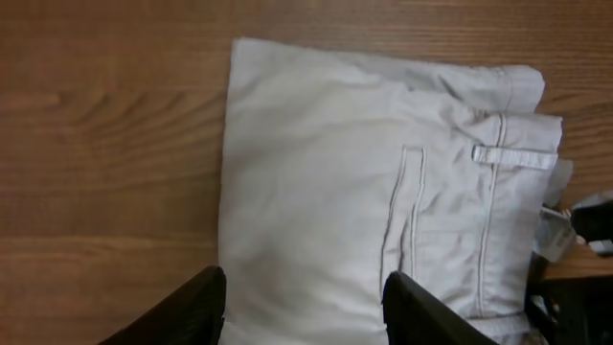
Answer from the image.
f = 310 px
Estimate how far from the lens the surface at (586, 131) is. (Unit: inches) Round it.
11
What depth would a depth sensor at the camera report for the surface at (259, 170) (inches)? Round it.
10
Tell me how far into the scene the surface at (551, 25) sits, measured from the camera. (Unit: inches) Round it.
11
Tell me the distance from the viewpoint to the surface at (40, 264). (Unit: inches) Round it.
11
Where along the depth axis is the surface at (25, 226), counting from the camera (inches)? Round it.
10
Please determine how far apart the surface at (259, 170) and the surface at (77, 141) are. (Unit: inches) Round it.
6
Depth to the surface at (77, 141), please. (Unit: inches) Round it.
10
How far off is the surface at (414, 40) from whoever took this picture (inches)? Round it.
10
